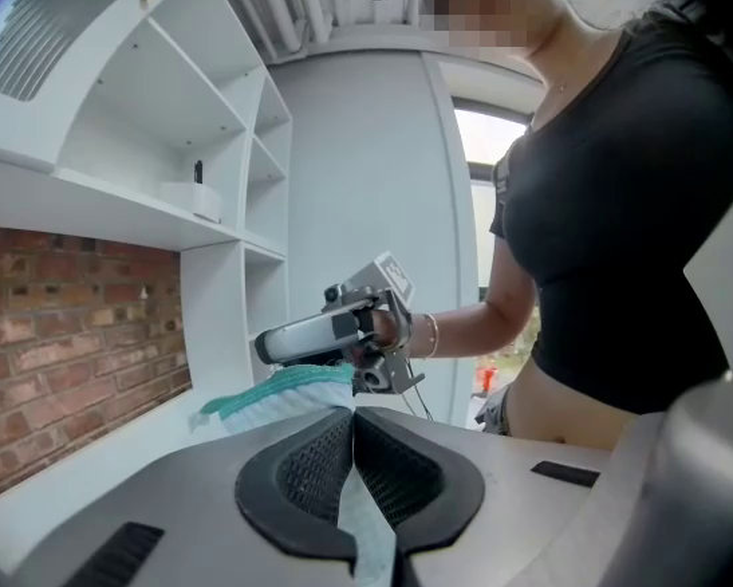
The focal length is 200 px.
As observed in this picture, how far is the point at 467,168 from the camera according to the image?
912 mm

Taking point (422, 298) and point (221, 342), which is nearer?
point (221, 342)

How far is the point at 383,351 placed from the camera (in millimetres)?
200

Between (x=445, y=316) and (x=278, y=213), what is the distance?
2.342 ft

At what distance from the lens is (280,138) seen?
2.348 feet

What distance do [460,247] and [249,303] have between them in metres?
0.94

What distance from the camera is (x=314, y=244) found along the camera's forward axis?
0.86 meters

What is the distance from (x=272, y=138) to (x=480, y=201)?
1.27 m

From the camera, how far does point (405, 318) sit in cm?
20.3

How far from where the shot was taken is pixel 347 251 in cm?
87.0

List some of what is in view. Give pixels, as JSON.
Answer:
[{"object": "pale fabric", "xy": [362, 531]}]

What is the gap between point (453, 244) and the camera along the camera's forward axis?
90.9 cm

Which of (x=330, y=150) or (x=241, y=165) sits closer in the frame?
(x=241, y=165)

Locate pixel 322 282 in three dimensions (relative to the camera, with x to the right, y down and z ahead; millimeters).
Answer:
(-190, -51, 861)

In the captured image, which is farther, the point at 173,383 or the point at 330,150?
the point at 330,150

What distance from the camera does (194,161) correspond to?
423 millimetres

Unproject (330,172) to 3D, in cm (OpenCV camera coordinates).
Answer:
(-15.9, -57.0, 86.8)

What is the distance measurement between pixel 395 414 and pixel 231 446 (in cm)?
7.6
